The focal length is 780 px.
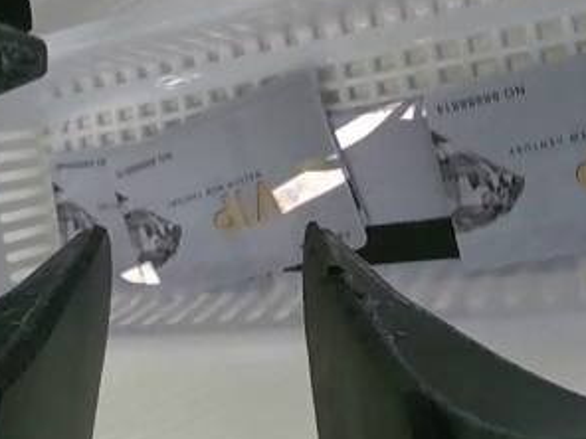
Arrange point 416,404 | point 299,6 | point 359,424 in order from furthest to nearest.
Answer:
1. point 299,6
2. point 359,424
3. point 416,404

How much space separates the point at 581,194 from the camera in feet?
0.725

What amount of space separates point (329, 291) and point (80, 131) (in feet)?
0.631

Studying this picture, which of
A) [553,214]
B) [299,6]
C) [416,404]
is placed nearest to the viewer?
[416,404]

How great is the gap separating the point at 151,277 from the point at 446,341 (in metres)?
0.194

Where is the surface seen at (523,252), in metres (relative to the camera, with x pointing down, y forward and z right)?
(0.009, 0.228, 0.065)

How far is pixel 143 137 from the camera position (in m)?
0.274

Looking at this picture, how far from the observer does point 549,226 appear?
22.5cm

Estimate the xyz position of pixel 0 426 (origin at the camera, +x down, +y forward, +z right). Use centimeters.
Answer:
(1.9, 7.1, -2.7)

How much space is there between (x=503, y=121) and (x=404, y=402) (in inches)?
6.45

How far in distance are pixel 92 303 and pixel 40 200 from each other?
0.181 m

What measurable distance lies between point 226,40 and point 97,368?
0.498 feet

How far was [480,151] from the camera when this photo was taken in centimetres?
22.9

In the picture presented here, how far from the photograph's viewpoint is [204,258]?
267mm

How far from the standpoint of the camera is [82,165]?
0.284 metres

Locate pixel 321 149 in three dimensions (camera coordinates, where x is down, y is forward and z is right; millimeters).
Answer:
(-22, 247, 9)

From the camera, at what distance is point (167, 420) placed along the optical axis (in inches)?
11.45

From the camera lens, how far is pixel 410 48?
9.26 inches

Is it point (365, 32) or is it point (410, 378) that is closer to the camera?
point (410, 378)

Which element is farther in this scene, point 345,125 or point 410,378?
point 345,125

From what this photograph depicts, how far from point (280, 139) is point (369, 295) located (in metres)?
0.146

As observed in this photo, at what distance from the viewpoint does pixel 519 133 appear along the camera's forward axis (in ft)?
0.737
